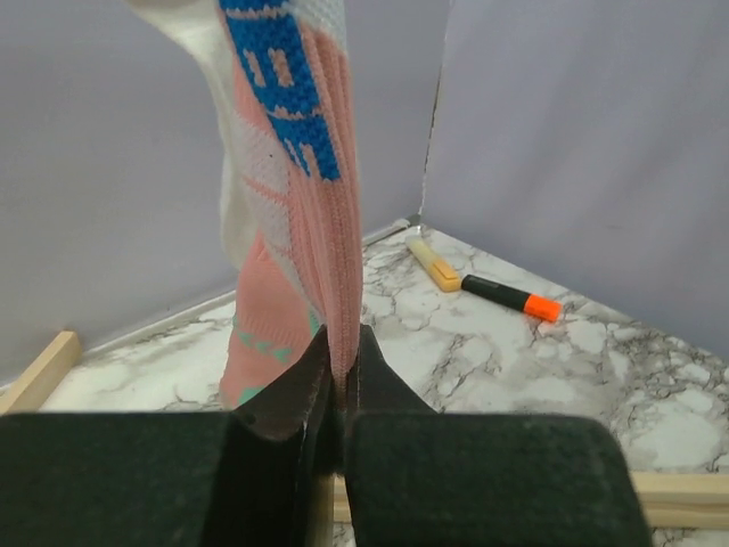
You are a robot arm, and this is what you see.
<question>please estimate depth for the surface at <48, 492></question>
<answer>30 millimeters</answer>
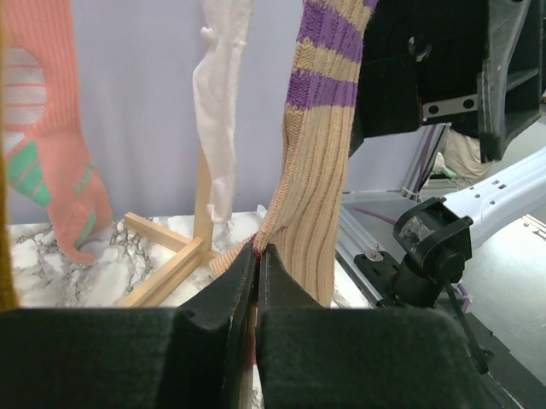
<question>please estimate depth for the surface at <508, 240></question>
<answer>692 millimeters</answer>
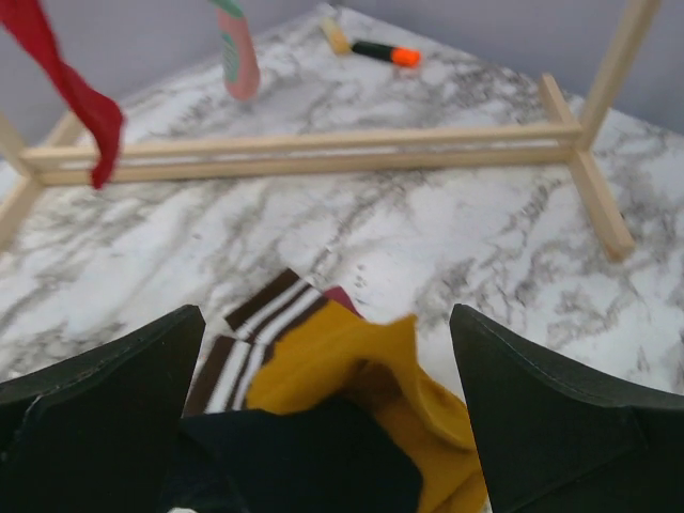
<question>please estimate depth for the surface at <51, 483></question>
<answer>73 millimeters</answer>
